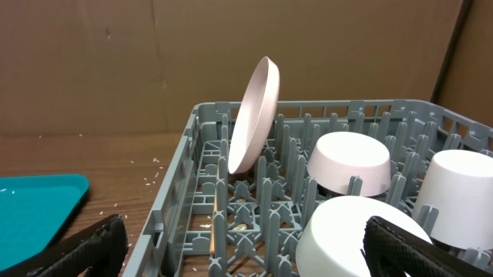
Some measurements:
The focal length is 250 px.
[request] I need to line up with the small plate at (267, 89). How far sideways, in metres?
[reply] right: 0.027 metres
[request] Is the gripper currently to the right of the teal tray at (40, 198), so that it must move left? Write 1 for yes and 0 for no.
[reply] 1
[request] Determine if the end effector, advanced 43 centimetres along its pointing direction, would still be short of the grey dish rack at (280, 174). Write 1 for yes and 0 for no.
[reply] 0
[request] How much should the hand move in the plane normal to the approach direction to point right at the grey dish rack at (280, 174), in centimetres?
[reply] right: 6.1 centimetres and down: 17.4 centimetres
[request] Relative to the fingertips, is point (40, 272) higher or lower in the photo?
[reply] lower
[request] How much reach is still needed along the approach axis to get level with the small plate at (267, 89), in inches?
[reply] about 9.0 inches
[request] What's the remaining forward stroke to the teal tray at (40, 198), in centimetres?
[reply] about 24.1 centimetres
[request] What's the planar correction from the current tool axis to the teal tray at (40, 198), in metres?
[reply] left: 0.324 metres and down: 0.179 metres
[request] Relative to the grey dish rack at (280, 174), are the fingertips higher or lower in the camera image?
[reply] lower
